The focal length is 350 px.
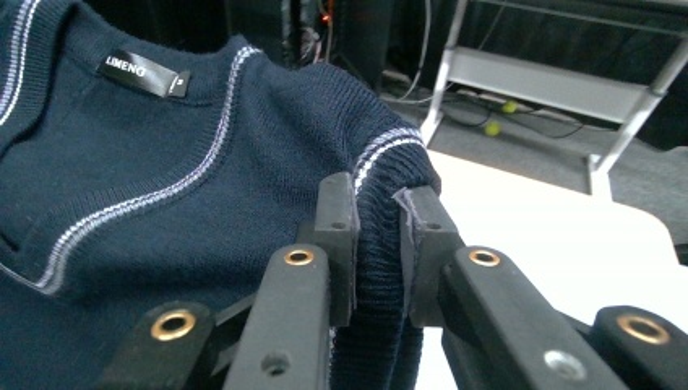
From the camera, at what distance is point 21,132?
0.185m

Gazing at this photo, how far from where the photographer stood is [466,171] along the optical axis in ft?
1.333

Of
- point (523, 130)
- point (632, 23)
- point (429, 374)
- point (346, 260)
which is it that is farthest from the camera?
point (523, 130)

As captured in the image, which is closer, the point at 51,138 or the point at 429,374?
the point at 51,138

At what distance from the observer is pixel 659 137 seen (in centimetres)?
165.3

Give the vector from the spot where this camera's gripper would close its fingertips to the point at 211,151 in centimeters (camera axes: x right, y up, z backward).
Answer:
(-7.3, 2.7, -5.9)

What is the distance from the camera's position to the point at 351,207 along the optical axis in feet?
0.289

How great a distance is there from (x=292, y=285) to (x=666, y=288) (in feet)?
1.144

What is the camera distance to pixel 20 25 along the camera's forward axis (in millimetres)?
189

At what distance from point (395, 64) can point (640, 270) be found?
1.598 metres

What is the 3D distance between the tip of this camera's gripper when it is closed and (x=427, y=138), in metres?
1.548

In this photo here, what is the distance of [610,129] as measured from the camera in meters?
1.593

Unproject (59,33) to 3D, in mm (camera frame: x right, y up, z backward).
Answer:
(-155, 88, -191)

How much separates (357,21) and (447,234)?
1.791m

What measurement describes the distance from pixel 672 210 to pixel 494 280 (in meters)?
1.823

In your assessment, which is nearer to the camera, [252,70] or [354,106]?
[354,106]

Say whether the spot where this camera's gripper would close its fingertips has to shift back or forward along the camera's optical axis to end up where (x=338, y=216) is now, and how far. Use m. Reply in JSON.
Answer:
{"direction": "back", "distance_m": 0.029}

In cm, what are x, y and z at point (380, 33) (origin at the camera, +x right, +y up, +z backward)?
(16.4, 71.5, -156.0)

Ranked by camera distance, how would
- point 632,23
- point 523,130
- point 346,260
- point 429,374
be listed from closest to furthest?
point 346,260 → point 429,374 → point 632,23 → point 523,130

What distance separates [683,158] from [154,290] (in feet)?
7.375

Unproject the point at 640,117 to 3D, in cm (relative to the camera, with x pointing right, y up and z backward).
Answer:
(110.7, 28.6, -130.6)

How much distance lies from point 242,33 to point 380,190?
151.6 centimetres

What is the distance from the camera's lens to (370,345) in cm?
9.5

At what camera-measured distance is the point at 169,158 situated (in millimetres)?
175

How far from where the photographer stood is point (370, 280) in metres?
0.094

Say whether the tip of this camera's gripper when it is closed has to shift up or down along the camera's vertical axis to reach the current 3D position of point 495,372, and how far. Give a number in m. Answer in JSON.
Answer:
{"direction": "down", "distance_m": 0.021}

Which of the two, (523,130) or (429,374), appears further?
(523,130)
